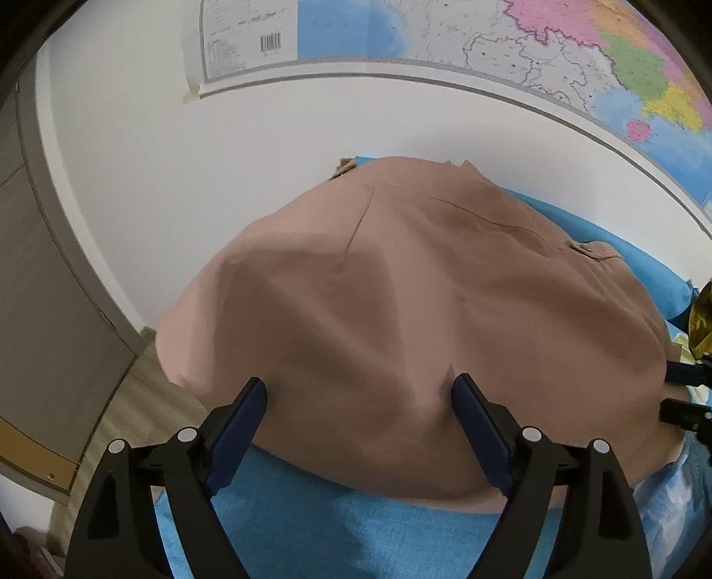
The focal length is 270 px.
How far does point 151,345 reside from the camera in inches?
38.37

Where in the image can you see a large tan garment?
(422, 303)

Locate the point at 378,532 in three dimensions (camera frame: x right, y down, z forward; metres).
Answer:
(0.012, 0.117, 0.107)

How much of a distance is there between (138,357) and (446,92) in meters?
1.371

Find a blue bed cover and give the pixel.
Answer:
(337,533)

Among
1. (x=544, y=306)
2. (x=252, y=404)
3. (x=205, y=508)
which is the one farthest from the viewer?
(x=544, y=306)

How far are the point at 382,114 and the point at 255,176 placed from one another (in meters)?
0.197

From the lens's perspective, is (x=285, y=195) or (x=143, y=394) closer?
(x=285, y=195)

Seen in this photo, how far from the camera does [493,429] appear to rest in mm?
74

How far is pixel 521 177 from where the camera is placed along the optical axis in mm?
225

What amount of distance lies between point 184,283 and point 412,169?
61.6 cm

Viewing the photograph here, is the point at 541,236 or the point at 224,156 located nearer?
the point at 541,236

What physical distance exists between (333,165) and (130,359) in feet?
3.958

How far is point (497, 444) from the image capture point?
69 mm

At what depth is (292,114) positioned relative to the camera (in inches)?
9.94

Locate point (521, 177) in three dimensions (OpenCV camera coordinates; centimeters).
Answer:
(17.3, -13.4, 22.5)

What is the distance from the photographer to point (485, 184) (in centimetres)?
20.0

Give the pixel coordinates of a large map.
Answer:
(488, 40)

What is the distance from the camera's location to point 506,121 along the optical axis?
0.192 meters

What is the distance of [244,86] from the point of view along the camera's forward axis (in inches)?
8.91
